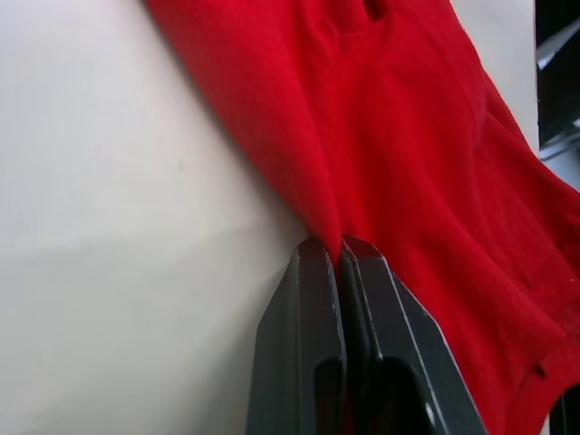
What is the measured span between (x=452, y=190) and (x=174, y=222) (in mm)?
91

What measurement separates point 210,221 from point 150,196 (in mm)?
15

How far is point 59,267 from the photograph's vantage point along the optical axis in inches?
2.76

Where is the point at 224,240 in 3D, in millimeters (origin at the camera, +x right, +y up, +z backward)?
(-16, -6, -89)

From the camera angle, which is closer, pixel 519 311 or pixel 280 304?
pixel 280 304

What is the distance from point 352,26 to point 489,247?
0.317 ft

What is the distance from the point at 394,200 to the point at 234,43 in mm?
61

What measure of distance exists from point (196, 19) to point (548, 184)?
0.17m

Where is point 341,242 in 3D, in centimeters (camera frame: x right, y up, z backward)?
(1.2, -0.6, -8.1)

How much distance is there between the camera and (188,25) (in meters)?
0.09

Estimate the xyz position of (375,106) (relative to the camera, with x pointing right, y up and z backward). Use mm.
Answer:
(29, 37, -119)

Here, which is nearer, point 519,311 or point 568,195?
point 519,311

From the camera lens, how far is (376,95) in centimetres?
12.2

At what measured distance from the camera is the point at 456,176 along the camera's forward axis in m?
0.12

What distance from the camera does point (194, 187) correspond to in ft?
0.30

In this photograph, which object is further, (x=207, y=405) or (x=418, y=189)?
(x=418, y=189)

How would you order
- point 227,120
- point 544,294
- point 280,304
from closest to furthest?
point 280,304 → point 227,120 → point 544,294

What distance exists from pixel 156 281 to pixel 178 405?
2.6 centimetres

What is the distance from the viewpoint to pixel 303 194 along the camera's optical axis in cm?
8.4

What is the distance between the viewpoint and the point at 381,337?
0.194ft

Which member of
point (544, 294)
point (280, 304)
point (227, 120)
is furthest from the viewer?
point (544, 294)

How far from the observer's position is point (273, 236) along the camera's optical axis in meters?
0.10

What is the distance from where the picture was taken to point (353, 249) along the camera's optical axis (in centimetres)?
7.7
